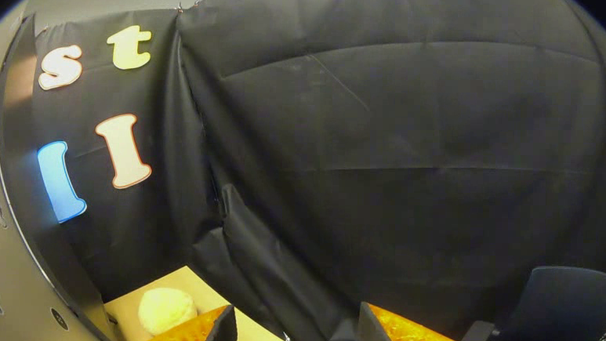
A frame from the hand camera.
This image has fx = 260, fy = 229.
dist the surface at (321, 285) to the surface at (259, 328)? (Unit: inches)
16.0 in
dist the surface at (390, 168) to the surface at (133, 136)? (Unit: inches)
35.2 in
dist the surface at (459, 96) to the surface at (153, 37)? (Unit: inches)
46.2 in
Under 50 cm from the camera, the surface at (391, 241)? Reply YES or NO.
NO
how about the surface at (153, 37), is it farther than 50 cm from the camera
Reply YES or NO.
YES
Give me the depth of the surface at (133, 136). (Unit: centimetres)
79.1 cm
